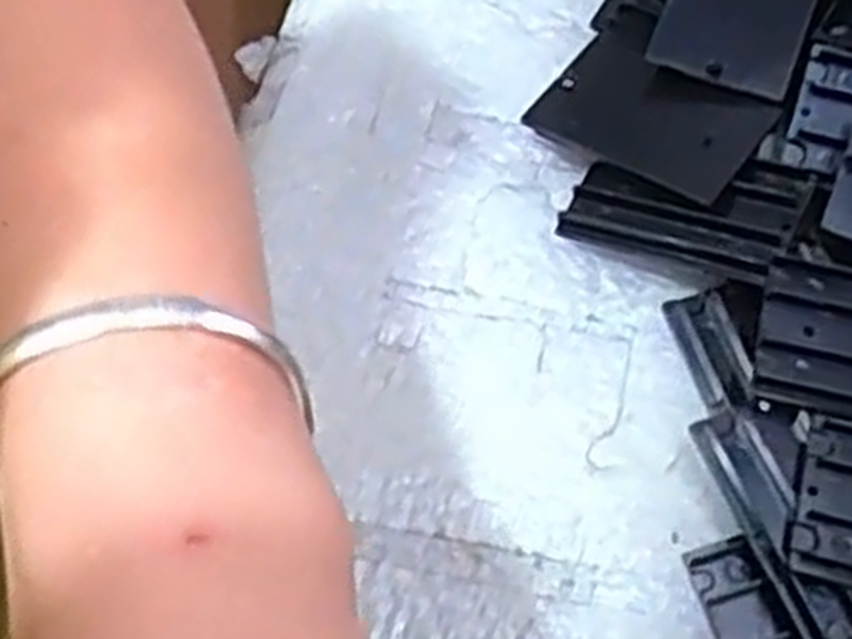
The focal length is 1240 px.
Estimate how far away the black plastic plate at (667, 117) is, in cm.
31.4
